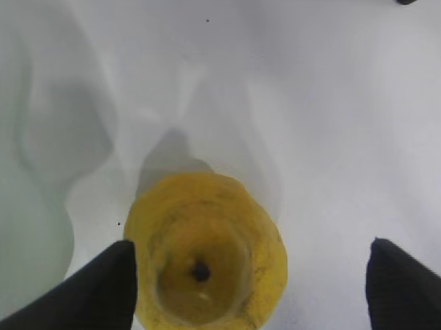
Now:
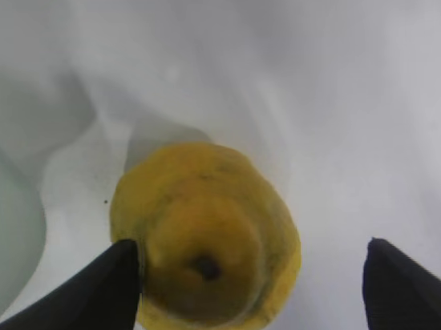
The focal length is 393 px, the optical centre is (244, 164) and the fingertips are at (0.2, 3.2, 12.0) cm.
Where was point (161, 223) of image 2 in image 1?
[166, 238]
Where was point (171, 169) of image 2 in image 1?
[177, 193]
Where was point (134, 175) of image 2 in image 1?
[144, 200]
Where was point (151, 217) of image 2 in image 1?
[157, 234]
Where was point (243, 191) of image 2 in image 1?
[237, 213]
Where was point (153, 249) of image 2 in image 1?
[158, 260]
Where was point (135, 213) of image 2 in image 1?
[144, 232]
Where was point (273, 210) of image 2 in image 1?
[262, 229]
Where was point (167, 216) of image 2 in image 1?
[171, 232]
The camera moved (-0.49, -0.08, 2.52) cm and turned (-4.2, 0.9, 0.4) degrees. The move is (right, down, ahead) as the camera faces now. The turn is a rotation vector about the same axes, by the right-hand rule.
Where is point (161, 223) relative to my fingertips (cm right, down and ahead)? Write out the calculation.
In image 1: (166, 238)
Lens distortion: small, but the shift is too small to rely on once the turn is undone
Depth by eye ~ 10.6 cm
Right of the camera = (x - centre x) * depth / focal length = (161 - 244) * 10.6 / 393 = -2.2 cm
Down from the camera = (y - centre y) * depth / focal length = (223 - 164) * 10.6 / 393 = 1.6 cm
Offset = (right, down, depth) - fingertips = (-2.2, 1.6, 10.6) - (0.2, 3.2, 12.0) = (-2.4, -1.6, -1.4) cm
Would the fingertips close on that exact spot? no
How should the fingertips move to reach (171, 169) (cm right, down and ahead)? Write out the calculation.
In image 1: (177, 193)
Lens distortion: small
With the camera's turn undone = (177, 193) rotated by (4.2, -0.9, -0.4) degrees = (171, 165)
Disparity in y = 165 - 169 = -4 px, too small to triangulate
Depth by eye ~ 12.7 cm
Right of the camera = (x - centre x) * depth / focal length = (171 - 244) * 12.7 / 393 = -2.4 cm
Down from the camera = (y - centre y) * depth / focal length = (169 - 164) * 12.7 / 393 = 0.2 cm
Offset = (right, down, depth) - fingertips = (-2.4, 0.2, 12.7) - (0.2, 3.2, 12.0) = (-2.6, -3.0, 0.7) cm
Would the fingertips close on that exact spot? no
